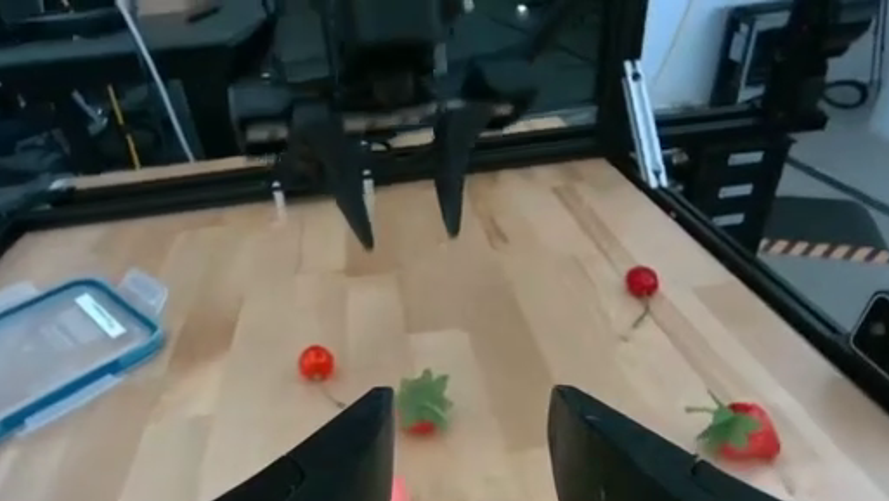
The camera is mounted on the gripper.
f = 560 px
the small round red toy berry at (x=317, y=361) sideways correction: left 86 millimeters
